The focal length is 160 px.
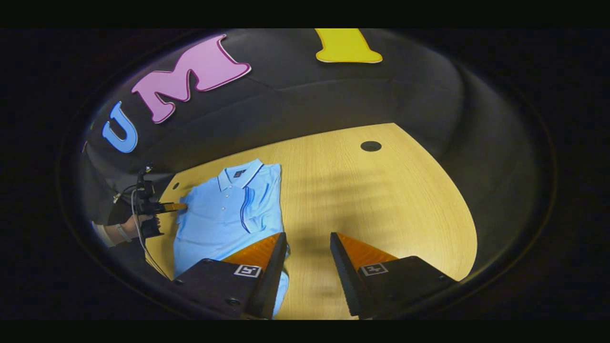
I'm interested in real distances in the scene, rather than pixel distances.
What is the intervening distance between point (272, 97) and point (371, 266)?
1.529 ft

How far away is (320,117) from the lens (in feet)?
1.54

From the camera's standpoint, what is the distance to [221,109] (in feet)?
1.26

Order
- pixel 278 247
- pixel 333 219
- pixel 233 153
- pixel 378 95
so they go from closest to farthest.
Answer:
pixel 278 247, pixel 333 219, pixel 378 95, pixel 233 153

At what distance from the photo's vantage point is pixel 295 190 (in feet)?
1.20

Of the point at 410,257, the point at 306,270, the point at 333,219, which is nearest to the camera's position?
the point at 410,257

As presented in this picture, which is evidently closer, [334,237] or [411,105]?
[334,237]

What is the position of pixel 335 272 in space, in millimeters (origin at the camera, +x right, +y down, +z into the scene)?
(53, 194, 214)

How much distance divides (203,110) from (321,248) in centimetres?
53.9

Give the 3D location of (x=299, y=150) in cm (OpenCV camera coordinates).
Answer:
(-2.0, -9.1, 48.2)

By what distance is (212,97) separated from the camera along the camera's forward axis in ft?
1.09

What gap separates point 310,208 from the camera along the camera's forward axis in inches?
12.53

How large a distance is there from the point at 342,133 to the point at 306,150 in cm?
14.7

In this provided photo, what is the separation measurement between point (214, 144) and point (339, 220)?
54.4 centimetres

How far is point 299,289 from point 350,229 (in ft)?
0.53

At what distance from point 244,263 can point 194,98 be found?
1.649 ft

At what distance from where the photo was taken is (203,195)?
0.44 metres

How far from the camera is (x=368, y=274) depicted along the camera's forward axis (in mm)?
61

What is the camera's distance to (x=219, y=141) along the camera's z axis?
50.6 centimetres

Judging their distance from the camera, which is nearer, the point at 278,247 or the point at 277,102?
the point at 278,247

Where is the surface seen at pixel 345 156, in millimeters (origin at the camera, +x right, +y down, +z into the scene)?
(109, -57, 407)

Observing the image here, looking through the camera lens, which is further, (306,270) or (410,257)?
(306,270)

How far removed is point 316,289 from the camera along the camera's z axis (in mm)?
196
